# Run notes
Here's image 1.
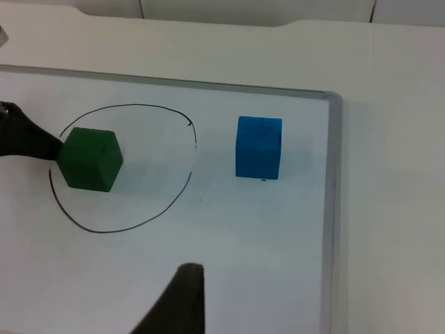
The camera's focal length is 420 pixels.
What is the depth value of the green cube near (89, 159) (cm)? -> 44.3
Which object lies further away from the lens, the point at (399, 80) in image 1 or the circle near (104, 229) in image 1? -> point at (399, 80) in image 1
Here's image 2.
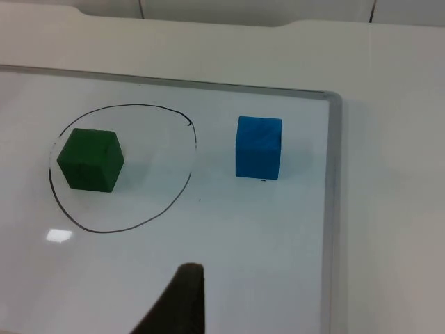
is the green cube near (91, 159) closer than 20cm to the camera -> no
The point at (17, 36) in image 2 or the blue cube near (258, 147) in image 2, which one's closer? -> blue cube near (258, 147) in image 2
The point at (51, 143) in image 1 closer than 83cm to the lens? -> yes
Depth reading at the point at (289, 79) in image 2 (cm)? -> 60.5
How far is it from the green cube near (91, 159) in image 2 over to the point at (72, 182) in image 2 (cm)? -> 4.3
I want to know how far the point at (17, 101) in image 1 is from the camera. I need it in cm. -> 59.2
